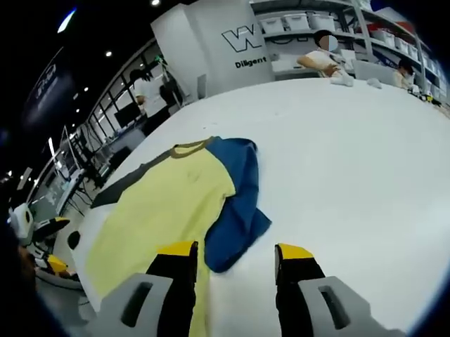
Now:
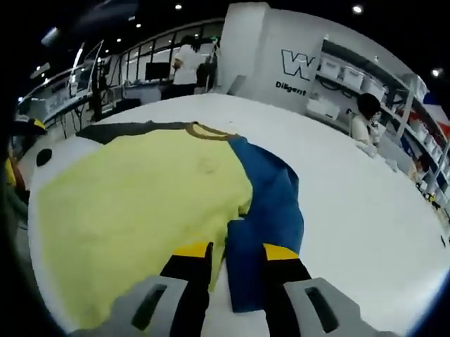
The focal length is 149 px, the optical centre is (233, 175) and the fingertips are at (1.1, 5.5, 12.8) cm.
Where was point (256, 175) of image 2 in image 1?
[233, 163]
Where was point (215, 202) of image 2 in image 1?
[206, 200]
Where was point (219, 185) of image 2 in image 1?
[206, 187]
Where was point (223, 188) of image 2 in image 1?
[209, 187]
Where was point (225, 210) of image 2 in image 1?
[214, 203]
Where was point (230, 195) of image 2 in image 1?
[215, 189]
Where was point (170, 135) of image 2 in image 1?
[161, 167]
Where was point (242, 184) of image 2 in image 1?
[222, 175]
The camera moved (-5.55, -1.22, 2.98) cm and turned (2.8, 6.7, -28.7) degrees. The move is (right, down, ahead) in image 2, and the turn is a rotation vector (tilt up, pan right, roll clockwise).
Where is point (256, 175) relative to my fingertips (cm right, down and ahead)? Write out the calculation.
Same point in image 1: (233, 163)
Lens distortion: small
Without the rotation = (233, 163) rotated by (-2.8, -6.7, 28.7) degrees = (220, 167)
Disparity in x = 220 - 256 = -36 px
Pixels from centre = 220 - 233 = -13 px
Depth = (focal length * move right - pixels from centre * move ahead) / disparity = (149 * (-5.55) - (-13) * 2.98) / (-36) = (-826.95 - (-38.74)) / (-36) = -788.21 / (-36) = 21.9 cm
Right of the camera: about 3.5 cm
Down from the camera: about -0.1 cm
Offset = (right, down, depth) - fingertips = (3.5, -0.1, 21.9) - (1.1, 5.5, 12.8) = (2.4, -5.6, 9.1) cm
Would the fingertips close on that exact spot? no
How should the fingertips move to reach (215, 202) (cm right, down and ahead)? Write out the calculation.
Same point in image 1: (206, 200)
Lens distortion: small
Without the rotation = (206, 200) rotated by (-2.8, -6.7, 28.7) degrees = (177, 187)
Disparity in x = 177 - 215 = -38 px
Pixels from centre = 177 - 233 = -56 px
Depth = (focal length * move right - pixels from centre * move ahead) / disparity = (149 * (-5.55) - (-56) * 2.98) / (-38) = (-826.95 - (-166.88)) / (-38) = -660.07 / (-38) = 17.4 cm
Right of the camera = (x - centre x) * depth / focal length = (215 - 233) * 17.4 / 149 = -2.1 cm
Down from the camera = (y - centre y) * depth / focal length = (202 - 175) * 17.4 / 149 = 3.2 cm
Offset = (right, down, depth) - fingertips = (-2.1, 3.2, 17.4) - (1.1, 5.5, 12.8) = (-3.2, -2.3, 4.6) cm
Would the fingertips close on that exact spot? no
